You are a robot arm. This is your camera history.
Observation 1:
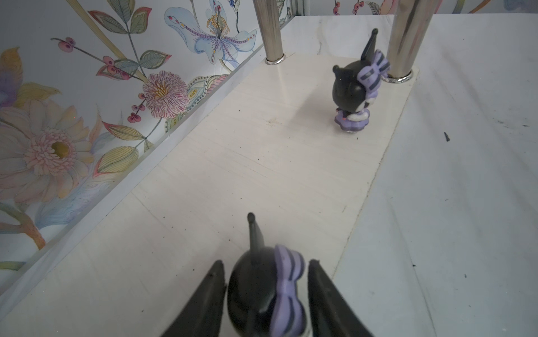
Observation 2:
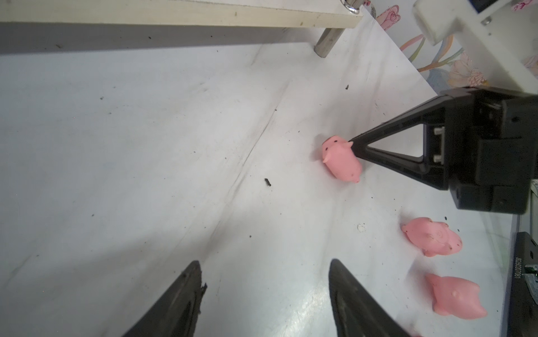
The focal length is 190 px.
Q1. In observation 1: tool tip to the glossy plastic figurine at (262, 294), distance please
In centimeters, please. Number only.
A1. 2

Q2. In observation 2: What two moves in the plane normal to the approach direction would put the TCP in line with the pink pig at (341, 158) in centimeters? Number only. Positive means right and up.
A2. (+8, +1)

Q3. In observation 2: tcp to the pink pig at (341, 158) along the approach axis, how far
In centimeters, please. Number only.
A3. 11

